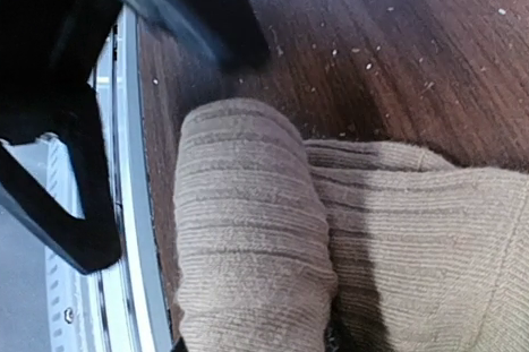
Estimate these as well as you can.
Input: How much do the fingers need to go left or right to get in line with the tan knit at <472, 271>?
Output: right 4.3 cm
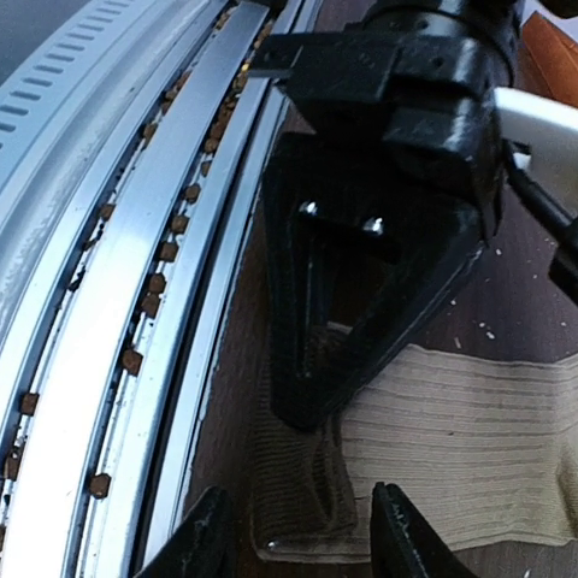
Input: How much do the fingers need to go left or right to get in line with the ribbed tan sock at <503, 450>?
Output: right 8.9 cm
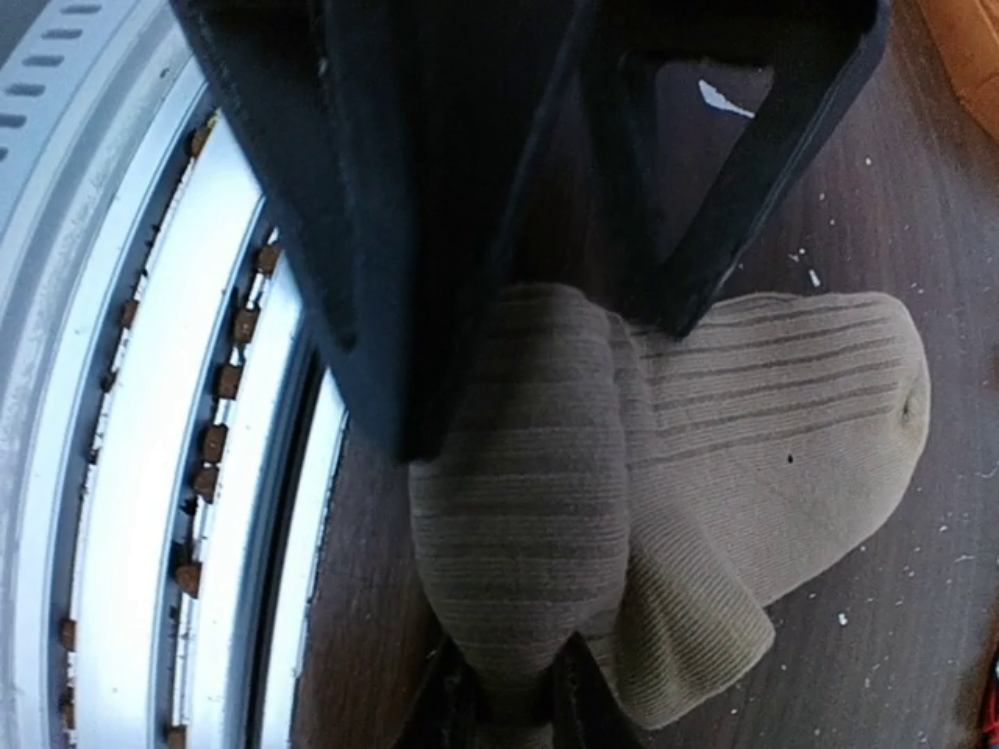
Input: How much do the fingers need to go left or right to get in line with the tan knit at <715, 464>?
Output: right 5.0 cm
